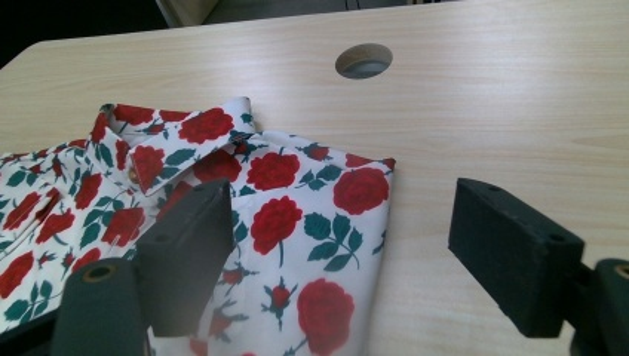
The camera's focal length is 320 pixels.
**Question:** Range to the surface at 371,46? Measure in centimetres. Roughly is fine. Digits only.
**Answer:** 29

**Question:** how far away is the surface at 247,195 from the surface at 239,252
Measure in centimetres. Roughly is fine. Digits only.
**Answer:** 4

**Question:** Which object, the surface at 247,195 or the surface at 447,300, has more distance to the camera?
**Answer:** surface at 247,195

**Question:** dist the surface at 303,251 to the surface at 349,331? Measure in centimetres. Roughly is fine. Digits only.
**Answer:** 5

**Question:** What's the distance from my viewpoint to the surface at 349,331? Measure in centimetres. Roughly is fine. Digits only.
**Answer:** 15

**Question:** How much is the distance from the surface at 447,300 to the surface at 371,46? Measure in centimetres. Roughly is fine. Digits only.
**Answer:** 22

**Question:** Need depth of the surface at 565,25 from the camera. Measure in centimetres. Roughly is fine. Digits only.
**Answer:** 25

